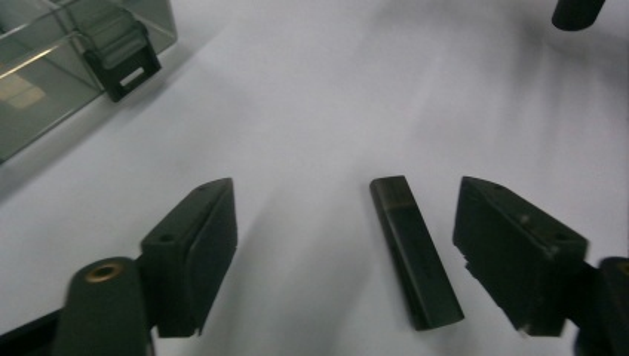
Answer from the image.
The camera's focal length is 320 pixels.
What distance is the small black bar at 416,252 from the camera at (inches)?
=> 4.9in
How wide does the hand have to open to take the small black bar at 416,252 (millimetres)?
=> 17mm
